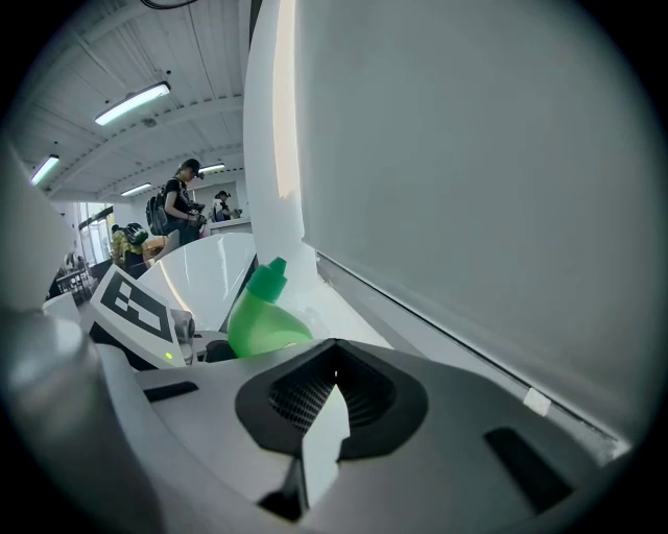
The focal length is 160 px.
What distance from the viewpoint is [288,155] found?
440 millimetres

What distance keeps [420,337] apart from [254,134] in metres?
0.726

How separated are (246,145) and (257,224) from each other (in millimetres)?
270

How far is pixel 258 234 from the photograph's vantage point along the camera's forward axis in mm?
489

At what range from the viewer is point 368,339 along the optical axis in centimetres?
34.7

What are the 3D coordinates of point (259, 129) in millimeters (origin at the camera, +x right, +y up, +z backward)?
(-247, 438, -395)

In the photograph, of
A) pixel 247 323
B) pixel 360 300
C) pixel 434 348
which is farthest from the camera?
pixel 360 300

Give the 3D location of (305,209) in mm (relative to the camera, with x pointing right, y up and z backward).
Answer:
(-88, 163, -455)

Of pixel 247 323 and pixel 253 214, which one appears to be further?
pixel 253 214

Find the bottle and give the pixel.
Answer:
(261, 318)

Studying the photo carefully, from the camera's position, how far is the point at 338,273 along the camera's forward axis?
0.617 meters

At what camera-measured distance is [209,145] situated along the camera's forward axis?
2592 millimetres

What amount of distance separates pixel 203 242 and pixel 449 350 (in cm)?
136.8

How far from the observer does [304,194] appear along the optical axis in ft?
1.461

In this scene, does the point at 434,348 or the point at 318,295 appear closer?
the point at 434,348

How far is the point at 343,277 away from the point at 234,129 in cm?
401.6

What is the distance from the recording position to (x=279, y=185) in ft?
1.516

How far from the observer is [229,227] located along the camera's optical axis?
1.240 metres
